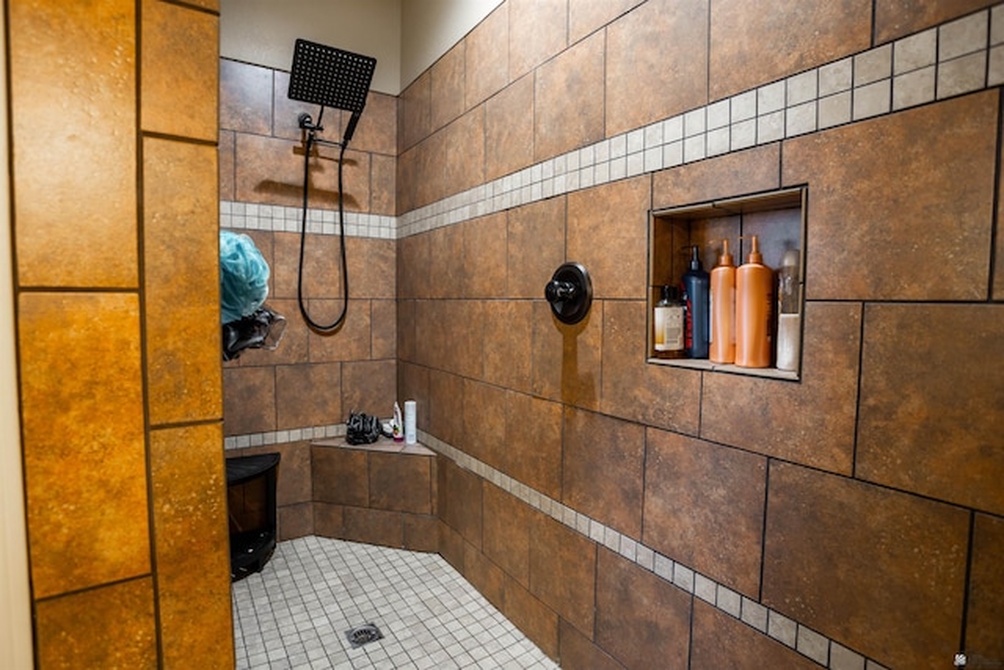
1. Which of these is closer to the viewer: the shower hose or the shampoo bottle at (753, 309)?
The shampoo bottle.
2. Report the depth value at the shower niche shelf. Measure in cm.
118.2 centimetres.
3. Identify the one closer to the camera: point (639, 234) or point (967, 543).
Point (967, 543).
4. Between point (656, 217) and the brown ceramic tile at (83, 438), which is further from where the shot was taken?
Point (656, 217).
5. Can you tell how far point (24, 262) is from the camera (cm)?
69.6 centimetres.
6. distance the shower niche shelf at (708, 239) and the brown ceramic tile at (83, 438)
Measure in cm.
107.8 centimetres.
